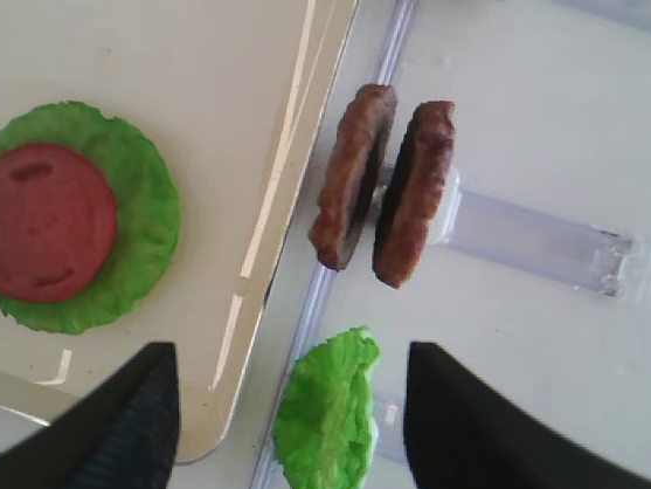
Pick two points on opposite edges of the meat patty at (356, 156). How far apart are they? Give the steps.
Actual span ≈ 8.4 cm
Edge pixels: (327, 267), (376, 84)
Apparent span = √((376 − 327)² + (267 − 84)²) = 189 px
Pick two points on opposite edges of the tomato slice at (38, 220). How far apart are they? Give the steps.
Actual span ≈ 8.3 cm
Edge pixels: (38, 144), (38, 302)
Apparent span = 302 − 144 = 158 px
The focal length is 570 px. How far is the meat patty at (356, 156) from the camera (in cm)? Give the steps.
Distance = focal length × actual span / apparent span = 570 × 8.4 / 189 = 25.3 cm
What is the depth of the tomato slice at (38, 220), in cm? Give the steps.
Distance = focal length × actual span / apparent span = 570 × 8.3 / 158 = 29.9 cm
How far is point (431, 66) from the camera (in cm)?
32.1
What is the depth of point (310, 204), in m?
0.327
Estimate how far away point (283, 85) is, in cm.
32.4
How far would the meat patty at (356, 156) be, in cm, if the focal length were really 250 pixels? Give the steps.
Distance = focal length × actual span / apparent span = 250 × 8.4 / 189 = 11.1 cm
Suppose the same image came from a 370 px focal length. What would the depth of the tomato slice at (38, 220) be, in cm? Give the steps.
Distance = focal length × actual span / apparent span = 370 × 8.3 / 158 = 19.4 cm
